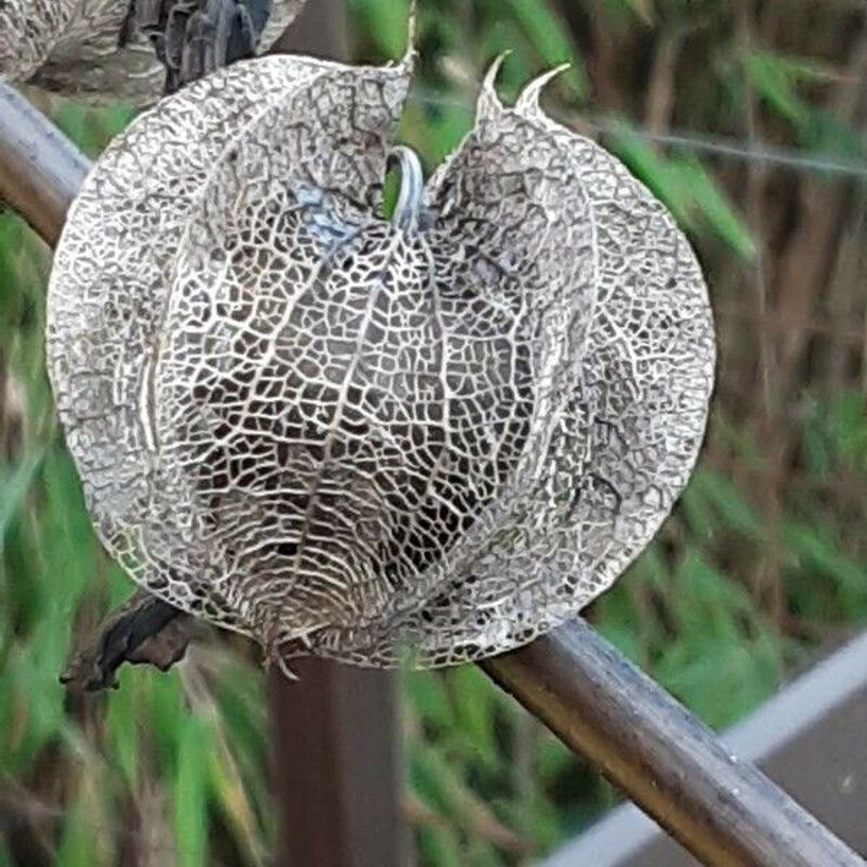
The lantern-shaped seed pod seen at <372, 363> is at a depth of 5.0 inches.
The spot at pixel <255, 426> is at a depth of 5.0 inches.
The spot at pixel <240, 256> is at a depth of 5.1 inches.
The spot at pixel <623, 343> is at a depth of 5.4 inches.
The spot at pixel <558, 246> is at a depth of 5.2 inches.
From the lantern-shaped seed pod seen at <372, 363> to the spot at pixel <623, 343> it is 0.6 inches.
